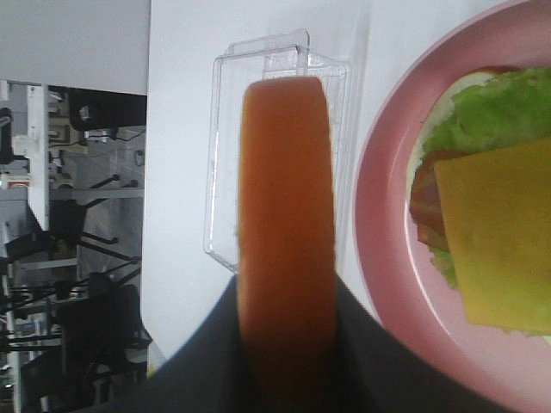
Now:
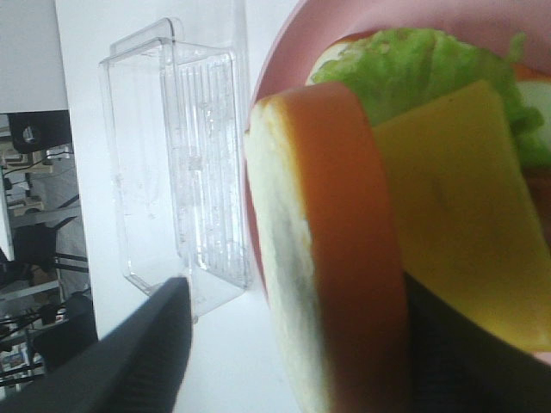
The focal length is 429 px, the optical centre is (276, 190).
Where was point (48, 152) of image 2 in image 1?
[88, 133]
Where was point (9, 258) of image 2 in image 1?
[44, 228]
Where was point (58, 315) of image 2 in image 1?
[72, 292]
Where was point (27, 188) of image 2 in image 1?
[59, 164]
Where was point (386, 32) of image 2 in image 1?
[537, 69]
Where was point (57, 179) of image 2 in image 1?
[89, 160]
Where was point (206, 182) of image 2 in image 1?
hidden
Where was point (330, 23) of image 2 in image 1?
[470, 54]
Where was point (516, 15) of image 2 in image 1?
out of view
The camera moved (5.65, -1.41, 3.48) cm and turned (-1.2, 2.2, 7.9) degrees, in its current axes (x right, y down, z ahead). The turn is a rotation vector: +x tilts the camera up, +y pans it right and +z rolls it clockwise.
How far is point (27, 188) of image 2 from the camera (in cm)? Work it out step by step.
Same point in image 1: (59, 164)
Lens distortion: small
With the camera's turn undone = (59, 164) rotated by (1.2, -2.2, -7.9) degrees = (36, 186)
Disparity in x = 36 - 27 = 9 px, too small to triangulate
Depth ≈ 358.9 cm
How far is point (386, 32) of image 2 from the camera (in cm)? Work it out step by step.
Same point in image 1: (537, 69)
Lens distortion: small
With the camera's turn undone = (537, 69) rotated by (1.2, -2.2, -7.9) degrees = (497, 29)
Disparity in x = 497 - 386 = 111 px
Pixels from centre = 497 - 276 = 221 px
Depth = (focal length * move right - pixels from centre * move ahead) / disparity = (429 * 5.65 - 221 * 3.48) / 111 = (2423.85 - 769.08) / 111 = 1654.77 / 111 = 14.9 cm
